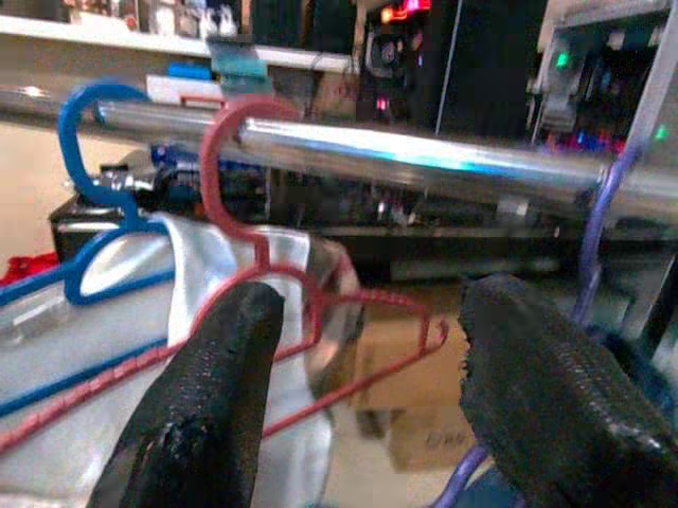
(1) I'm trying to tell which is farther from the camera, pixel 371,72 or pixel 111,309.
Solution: pixel 371,72
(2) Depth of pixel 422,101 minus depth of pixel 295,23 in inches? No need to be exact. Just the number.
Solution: -10
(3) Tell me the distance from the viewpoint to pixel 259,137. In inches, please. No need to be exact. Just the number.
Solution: 8
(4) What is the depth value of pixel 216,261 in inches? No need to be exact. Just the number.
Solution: 10
